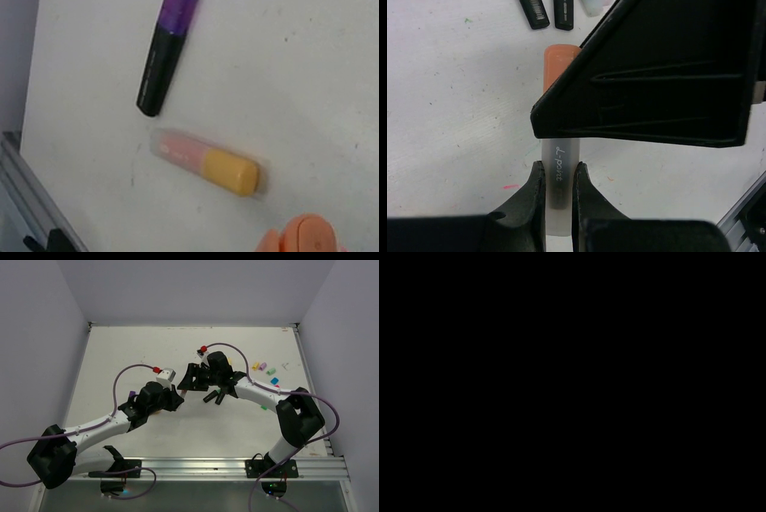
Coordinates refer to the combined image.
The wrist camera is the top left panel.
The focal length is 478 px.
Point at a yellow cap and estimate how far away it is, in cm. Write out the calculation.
Position in the image: (208, 161)
Edges: (224, 188), (237, 155)
Span in the image = √((237 − 224)² + (188 − 155)²) = 35 px
Physical span ≈ 2.3 cm
Depth = focal length × physical span ÷ span in the image = 478 × 2.3 ÷ 35 = 31.4 cm
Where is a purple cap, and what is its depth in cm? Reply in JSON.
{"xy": [178, 6], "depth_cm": 34.0}
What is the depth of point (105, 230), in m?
0.475
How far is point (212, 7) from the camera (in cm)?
33.3
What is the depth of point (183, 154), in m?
0.346
